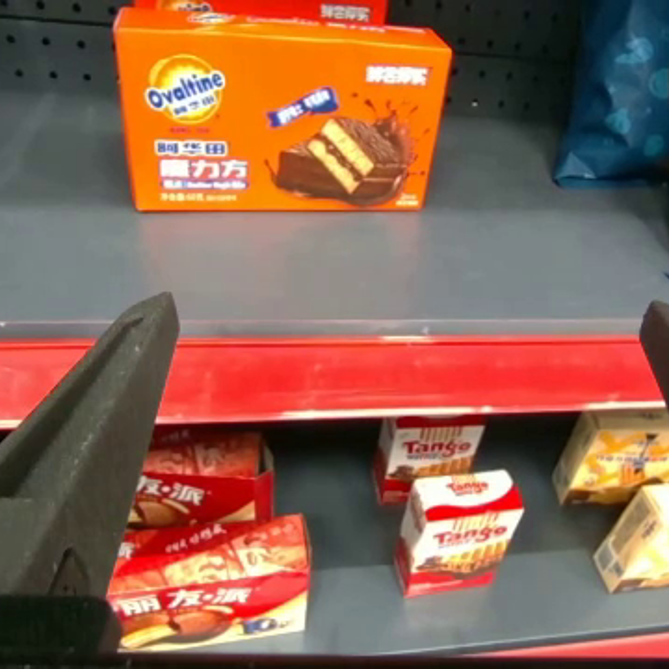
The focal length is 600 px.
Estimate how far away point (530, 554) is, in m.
0.646
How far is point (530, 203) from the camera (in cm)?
41.7
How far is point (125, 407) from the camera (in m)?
0.095
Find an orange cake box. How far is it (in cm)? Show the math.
Location: (281, 108)
Endpoints: (123, 109), (441, 109)
Span in pixels = 441 - 123 = 318 px
Actual span ≈ 17.2 cm
Distance from the camera = focal length × actual span / span in pixels = 600 × 17.2 / 318 = 32.5 cm
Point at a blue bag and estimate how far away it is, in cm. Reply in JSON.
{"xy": [630, 95], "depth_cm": 41.9}
